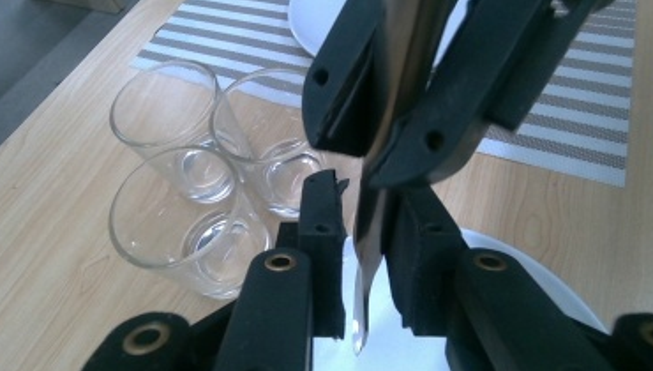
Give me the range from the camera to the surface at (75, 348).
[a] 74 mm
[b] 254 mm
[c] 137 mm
b
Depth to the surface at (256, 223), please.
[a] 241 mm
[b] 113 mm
a
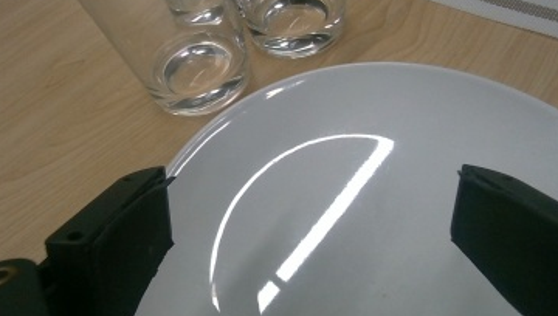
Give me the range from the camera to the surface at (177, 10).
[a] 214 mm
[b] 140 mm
b
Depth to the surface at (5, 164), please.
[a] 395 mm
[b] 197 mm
b
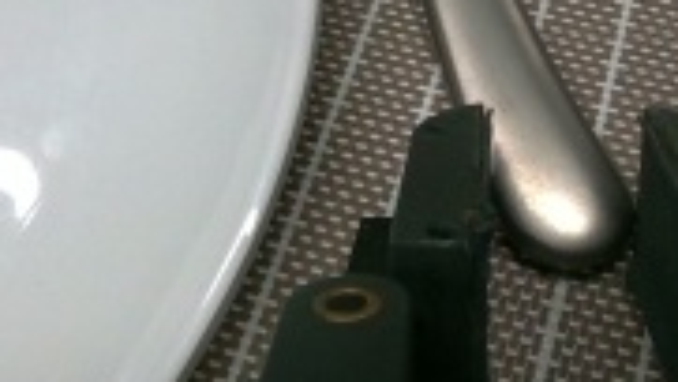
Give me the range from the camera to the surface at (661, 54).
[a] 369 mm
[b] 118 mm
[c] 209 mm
b
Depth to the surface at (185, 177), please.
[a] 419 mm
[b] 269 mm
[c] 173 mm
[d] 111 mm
d
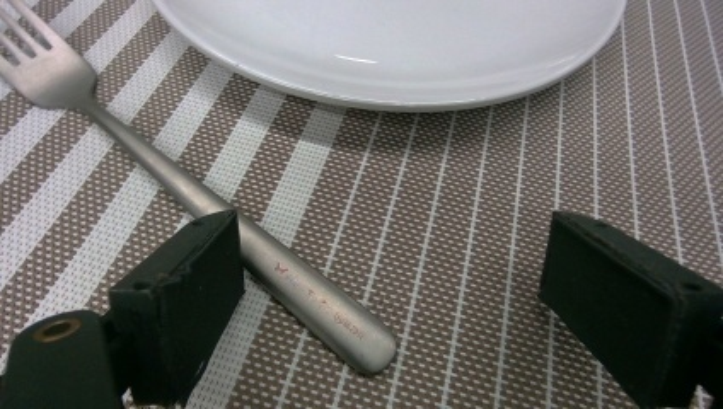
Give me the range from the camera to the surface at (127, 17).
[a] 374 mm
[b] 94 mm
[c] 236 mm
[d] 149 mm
d
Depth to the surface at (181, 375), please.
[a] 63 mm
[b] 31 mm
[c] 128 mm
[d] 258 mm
a
